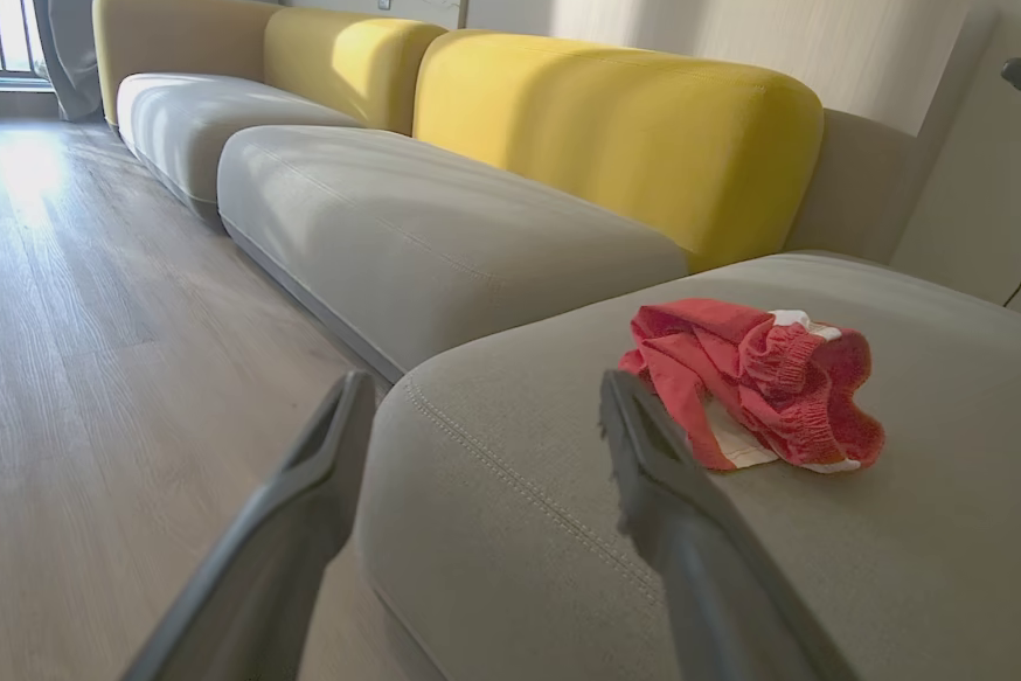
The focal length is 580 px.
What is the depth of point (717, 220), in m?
1.14
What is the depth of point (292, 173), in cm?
122.6
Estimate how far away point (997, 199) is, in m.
1.17
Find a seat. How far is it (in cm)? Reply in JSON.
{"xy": [554, 547], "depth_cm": 40.7}
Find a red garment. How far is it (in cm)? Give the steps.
Location: (751, 383)
Edge pixels: (750, 465), (754, 308)
Size in the image = sqrt((754 - 750)^2 + (465 - 308)^2) = 157 px
Real size ≈ 12.6 cm
Depth = focal length * real size / size in the image = 580 * 12.6 / 157 = 46.5 cm
